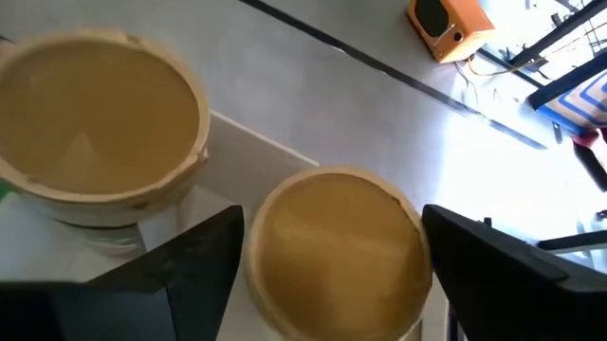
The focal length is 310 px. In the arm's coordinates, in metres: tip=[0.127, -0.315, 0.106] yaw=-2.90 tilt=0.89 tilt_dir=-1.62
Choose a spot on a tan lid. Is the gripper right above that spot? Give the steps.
Tan lid: at (340, 269)
Spot straight below the gripper: (332, 220)
Error right in the image ≈ 0.001 m
Error up in the image ≈ -0.017 m
Image right, in the arm's axes = (cos(yaw), sin(yaw)) = (cos(-2.90), sin(-2.90)) = (-0.971, -0.239)
Image up, in the arm's axes = (-sin(yaw), cos(yaw)) = (0.239, -0.971)
Move = error right × image right + error up × image up = 0.001 × (-0.971, -0.239) + (-0.017) × (0.239, -0.971) = (-0.005, 0.016) m
New position = tip + move = (0.127, -0.315) + (-0.005, 0.016) = (0.122, -0.299) m
Length of the move = √((-0.005)² + 0.016²) = 0.017 m
Lined up (within 0.02 m)? 0.017 < 0.02, so yes
